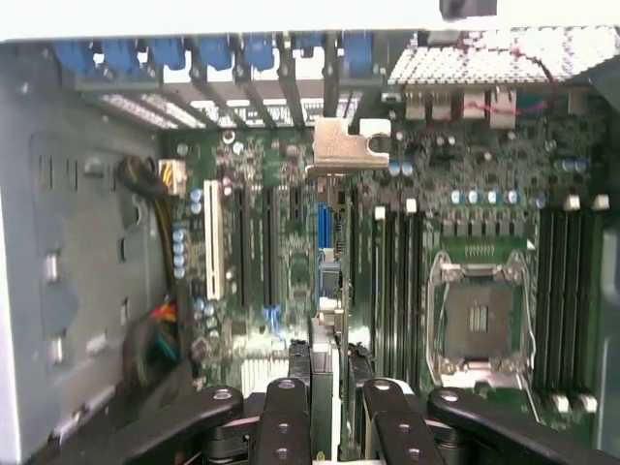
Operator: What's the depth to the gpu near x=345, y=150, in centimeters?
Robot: 12.2 centimeters
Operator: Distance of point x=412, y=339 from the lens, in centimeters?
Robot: 28.9 centimeters
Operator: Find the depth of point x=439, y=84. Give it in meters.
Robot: 0.240 meters
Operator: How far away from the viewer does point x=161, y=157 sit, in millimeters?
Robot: 280 millimeters
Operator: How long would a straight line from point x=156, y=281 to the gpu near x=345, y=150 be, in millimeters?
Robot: 205 millimeters
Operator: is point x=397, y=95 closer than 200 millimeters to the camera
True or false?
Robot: false
